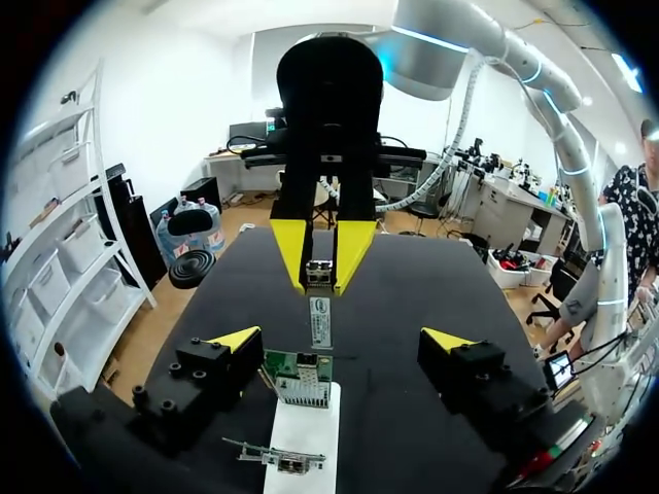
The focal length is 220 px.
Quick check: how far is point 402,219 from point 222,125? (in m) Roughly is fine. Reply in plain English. I'd say 2.8 metres.
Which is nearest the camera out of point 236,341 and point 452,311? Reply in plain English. Point 236,341, by the look of it.
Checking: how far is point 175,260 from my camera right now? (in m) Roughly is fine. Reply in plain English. I'd say 1.0 metres.
